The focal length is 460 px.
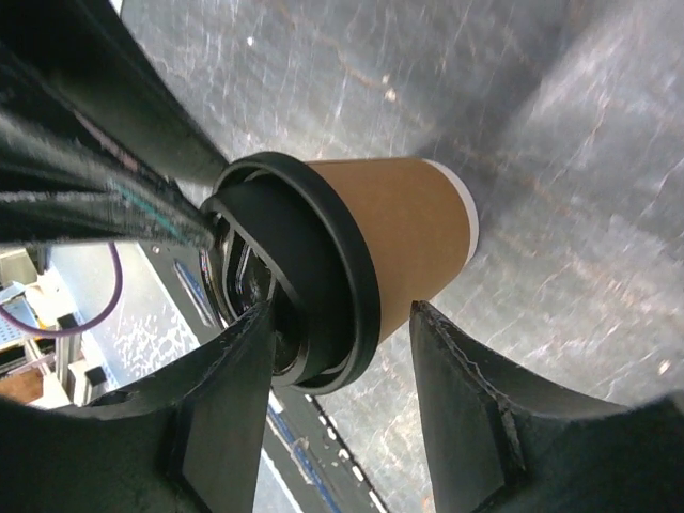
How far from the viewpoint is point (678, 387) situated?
0.171m

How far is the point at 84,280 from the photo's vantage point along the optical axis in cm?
67.2

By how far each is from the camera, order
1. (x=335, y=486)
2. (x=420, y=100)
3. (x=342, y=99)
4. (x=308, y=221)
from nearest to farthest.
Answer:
(x=308, y=221), (x=420, y=100), (x=342, y=99), (x=335, y=486)

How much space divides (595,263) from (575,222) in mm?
18

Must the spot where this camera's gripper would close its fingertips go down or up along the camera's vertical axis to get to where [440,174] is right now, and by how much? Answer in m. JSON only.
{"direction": "up", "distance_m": 0.053}

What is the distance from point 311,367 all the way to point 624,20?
15.1 cm

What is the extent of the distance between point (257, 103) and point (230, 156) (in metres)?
0.052

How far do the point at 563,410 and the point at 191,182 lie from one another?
0.155 m

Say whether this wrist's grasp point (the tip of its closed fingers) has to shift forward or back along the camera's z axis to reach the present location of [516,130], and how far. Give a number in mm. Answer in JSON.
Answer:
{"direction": "forward", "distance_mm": 35}

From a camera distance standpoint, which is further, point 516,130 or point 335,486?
point 335,486

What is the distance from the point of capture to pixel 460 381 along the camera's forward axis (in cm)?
8.3

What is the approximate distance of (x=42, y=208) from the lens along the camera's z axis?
146 millimetres

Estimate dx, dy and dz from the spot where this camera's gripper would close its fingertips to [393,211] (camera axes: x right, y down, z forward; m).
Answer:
(0.018, -0.033, 0.009)

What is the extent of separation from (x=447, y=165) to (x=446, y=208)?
0.034 metres

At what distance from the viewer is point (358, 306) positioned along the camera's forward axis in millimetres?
137

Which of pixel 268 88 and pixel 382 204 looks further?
pixel 268 88

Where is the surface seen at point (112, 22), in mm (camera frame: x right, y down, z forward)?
(-69, -70, 138)

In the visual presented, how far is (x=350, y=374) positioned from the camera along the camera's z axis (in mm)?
147

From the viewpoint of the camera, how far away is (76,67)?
13.9 centimetres

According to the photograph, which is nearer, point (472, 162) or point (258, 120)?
point (472, 162)

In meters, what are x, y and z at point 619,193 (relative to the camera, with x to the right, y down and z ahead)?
(0.101, -0.023, 0.166)

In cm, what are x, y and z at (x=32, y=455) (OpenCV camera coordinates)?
(-2.6, 1.7, 3.9)

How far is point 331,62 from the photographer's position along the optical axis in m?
0.240

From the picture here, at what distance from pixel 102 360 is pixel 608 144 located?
2.559 ft

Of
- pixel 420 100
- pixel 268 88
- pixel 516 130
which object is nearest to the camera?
pixel 516 130

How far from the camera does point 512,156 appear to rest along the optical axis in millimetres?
189

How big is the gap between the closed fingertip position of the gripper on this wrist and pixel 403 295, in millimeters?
23
